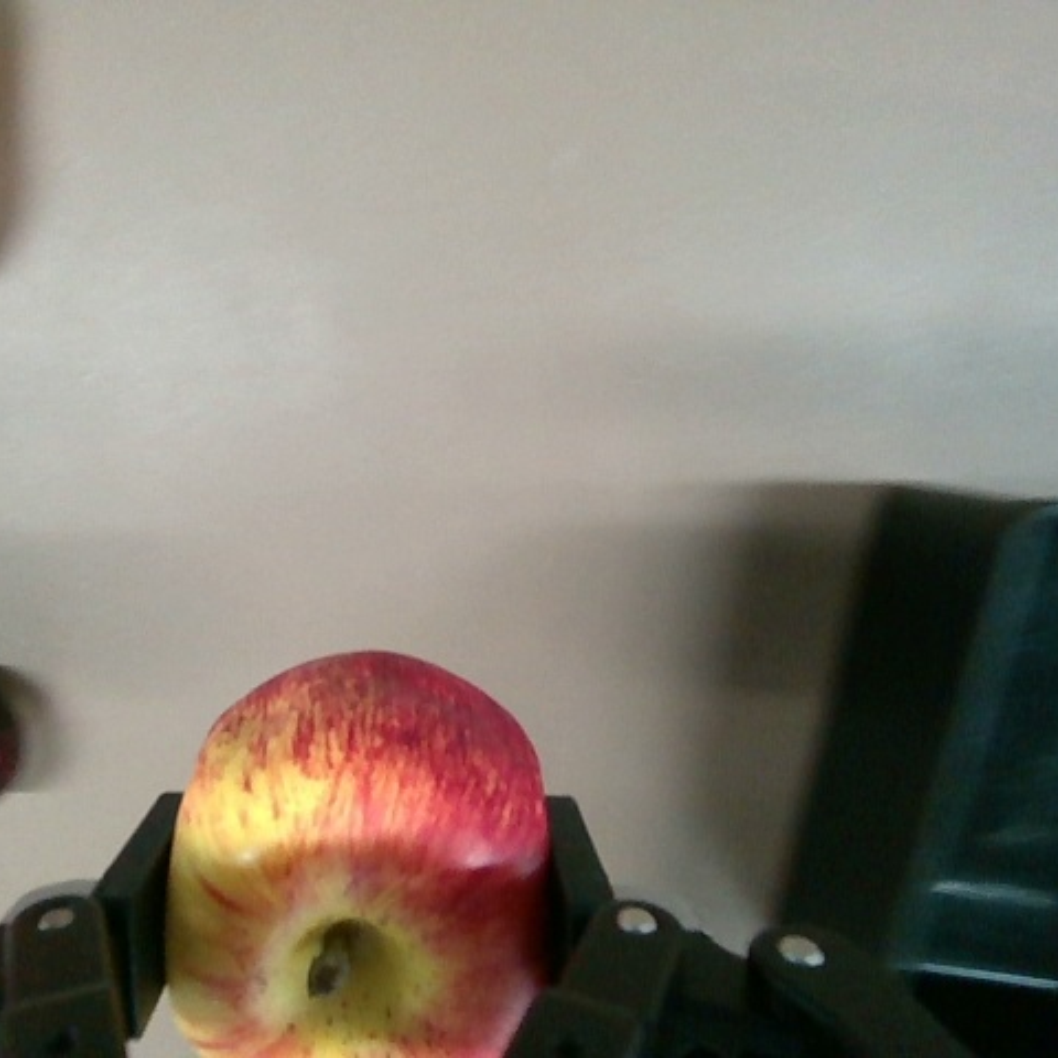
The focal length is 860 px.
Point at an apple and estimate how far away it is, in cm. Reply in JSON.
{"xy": [360, 838], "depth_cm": 12.4}
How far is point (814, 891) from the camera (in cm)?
35.6
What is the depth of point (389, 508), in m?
0.357
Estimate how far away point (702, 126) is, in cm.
32.1
